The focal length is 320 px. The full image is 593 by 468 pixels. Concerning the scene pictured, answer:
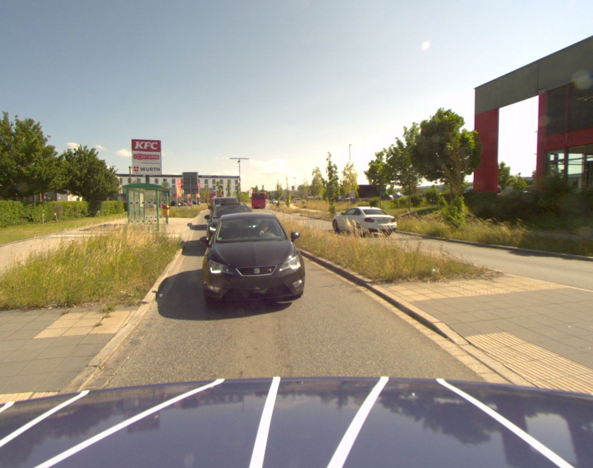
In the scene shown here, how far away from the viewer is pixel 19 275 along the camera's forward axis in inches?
239

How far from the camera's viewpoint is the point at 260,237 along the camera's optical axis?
6.63m

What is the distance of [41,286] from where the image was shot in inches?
211

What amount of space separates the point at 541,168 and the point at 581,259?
20.3 meters

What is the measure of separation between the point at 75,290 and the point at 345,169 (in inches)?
1613

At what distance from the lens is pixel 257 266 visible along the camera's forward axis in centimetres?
480

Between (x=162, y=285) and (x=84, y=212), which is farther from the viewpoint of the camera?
(x=84, y=212)

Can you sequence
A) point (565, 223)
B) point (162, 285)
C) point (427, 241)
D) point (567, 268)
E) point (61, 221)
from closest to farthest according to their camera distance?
point (162, 285), point (567, 268), point (427, 241), point (565, 223), point (61, 221)

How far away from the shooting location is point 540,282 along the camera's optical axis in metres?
7.07

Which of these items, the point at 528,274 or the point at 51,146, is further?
the point at 51,146

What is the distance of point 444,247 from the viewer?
1291cm

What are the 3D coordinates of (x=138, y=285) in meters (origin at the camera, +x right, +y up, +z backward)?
(-3.26, -1.07, -6.43)

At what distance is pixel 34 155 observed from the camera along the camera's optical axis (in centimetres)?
1715

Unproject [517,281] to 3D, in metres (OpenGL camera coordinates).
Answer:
(4.70, -0.99, -7.19)

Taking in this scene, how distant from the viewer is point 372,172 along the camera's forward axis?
34926 millimetres

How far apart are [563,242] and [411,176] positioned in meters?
17.8

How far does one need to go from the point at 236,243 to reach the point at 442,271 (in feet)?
14.5

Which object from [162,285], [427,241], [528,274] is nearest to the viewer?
[162,285]

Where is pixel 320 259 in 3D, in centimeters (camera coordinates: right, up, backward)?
(63, -69, -900)

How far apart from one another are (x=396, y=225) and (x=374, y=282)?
8.74m

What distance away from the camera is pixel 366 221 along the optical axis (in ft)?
49.2

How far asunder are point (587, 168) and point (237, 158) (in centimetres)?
3374

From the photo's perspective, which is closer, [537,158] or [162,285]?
[162,285]
